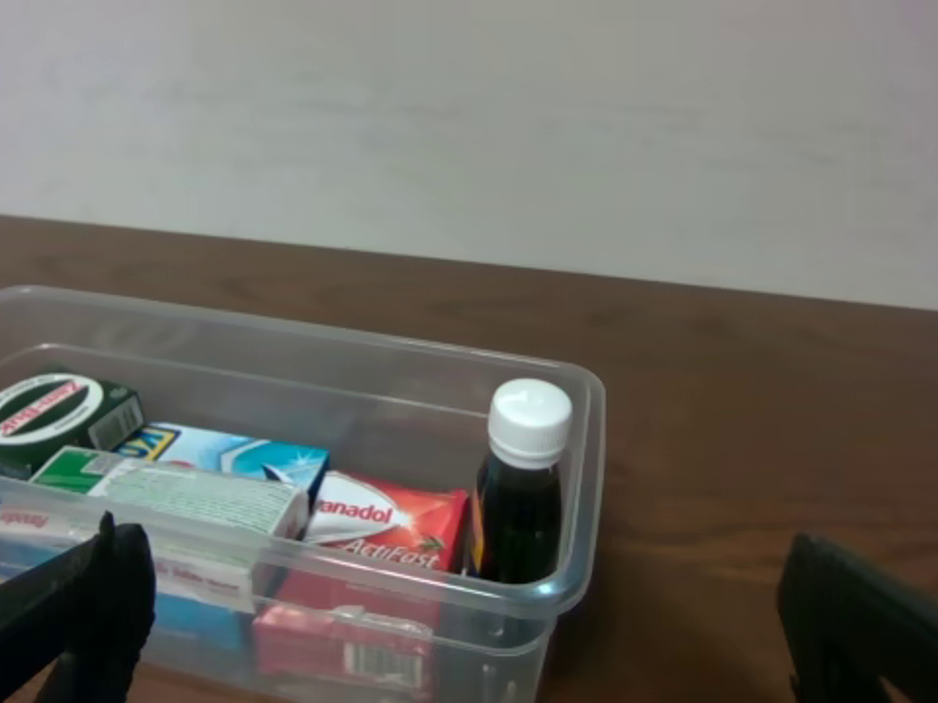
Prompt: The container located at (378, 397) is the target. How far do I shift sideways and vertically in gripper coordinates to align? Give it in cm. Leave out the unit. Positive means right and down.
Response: -4.6, 8.6

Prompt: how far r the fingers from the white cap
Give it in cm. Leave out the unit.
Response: 13.2

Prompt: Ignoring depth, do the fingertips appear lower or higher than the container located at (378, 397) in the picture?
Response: lower

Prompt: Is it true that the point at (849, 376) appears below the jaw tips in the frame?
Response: no

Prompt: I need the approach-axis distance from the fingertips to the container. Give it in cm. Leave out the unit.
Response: 21.3

